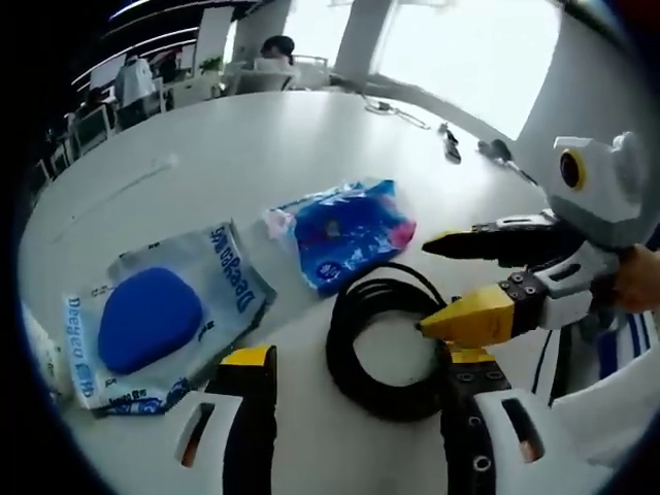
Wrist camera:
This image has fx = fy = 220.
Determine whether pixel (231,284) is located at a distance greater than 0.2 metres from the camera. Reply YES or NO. NO
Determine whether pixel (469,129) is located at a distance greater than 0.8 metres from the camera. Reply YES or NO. YES
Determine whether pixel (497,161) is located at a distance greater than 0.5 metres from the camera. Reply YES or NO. YES
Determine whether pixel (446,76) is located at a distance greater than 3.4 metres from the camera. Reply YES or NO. NO
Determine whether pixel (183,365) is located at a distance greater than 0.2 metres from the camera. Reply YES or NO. NO
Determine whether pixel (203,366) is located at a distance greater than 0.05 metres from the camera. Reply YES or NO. YES
